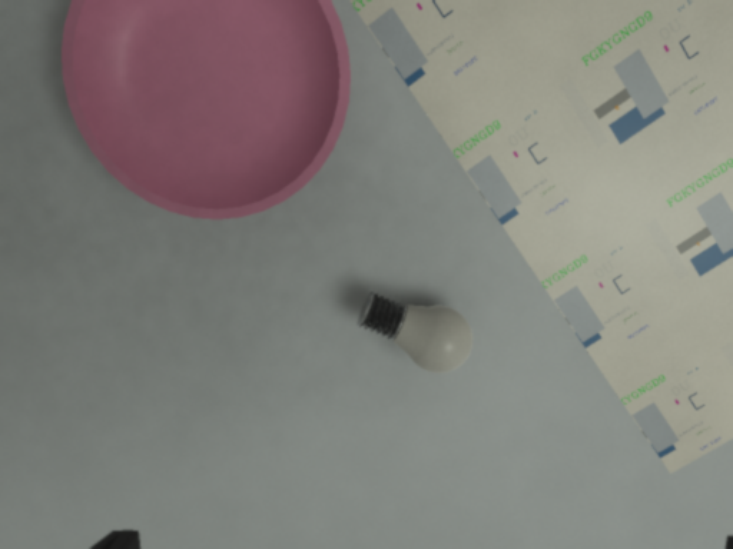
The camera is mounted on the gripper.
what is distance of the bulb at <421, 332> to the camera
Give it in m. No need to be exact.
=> about 0.18 meters
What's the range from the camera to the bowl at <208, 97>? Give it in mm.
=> about 172 millimeters
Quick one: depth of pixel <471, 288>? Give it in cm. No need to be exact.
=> about 19 centimeters
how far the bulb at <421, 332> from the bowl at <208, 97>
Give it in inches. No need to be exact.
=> about 4 inches
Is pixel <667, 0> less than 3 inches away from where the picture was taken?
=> no
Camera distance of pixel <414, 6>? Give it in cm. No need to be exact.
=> about 17 centimeters
